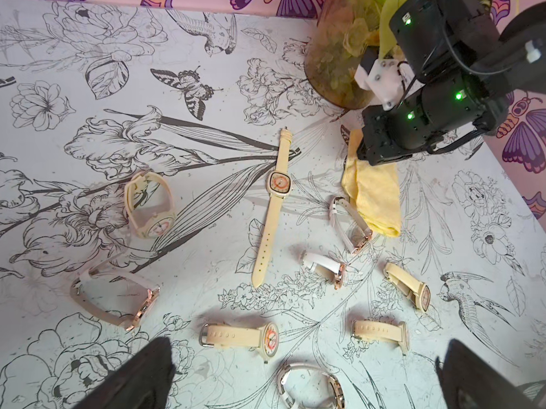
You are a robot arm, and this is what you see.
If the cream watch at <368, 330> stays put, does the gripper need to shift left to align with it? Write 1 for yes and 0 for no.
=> 0
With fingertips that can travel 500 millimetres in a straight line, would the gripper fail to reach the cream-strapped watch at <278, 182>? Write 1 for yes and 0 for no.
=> 0
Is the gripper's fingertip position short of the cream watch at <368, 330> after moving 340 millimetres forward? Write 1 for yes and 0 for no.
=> 0
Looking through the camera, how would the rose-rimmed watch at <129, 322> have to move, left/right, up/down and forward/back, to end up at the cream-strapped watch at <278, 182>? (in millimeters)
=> right 123 millimetres, up 126 millimetres, forward 121 millimetres
